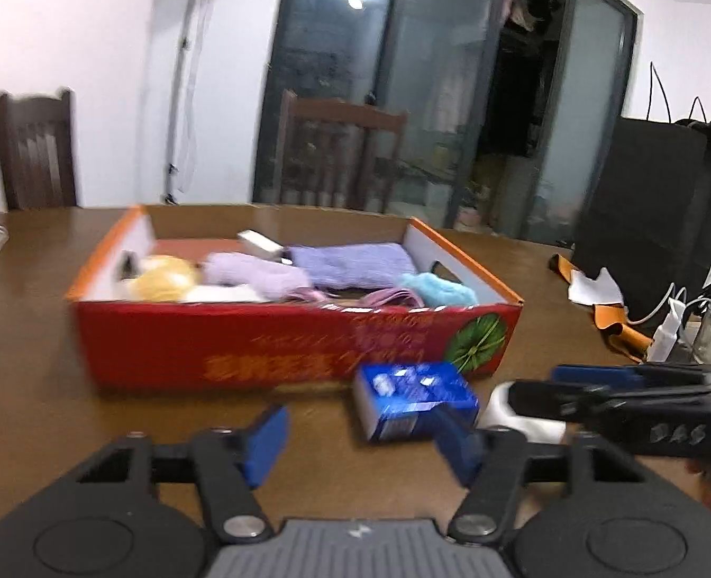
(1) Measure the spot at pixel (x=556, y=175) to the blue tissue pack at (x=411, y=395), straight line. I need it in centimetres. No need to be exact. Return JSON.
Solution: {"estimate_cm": 258}
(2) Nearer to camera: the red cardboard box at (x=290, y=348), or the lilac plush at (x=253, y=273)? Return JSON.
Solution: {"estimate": "red cardboard box"}
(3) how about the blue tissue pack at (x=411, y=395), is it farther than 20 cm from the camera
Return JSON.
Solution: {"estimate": true}
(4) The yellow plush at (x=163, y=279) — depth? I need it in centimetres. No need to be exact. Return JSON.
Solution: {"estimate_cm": 26}
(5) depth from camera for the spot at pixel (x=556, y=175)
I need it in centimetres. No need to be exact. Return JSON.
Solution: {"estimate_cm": 232}
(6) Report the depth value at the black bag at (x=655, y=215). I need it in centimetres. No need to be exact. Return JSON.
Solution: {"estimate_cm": 49}
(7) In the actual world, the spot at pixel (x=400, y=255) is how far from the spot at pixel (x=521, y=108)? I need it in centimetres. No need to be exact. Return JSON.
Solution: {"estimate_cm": 293}
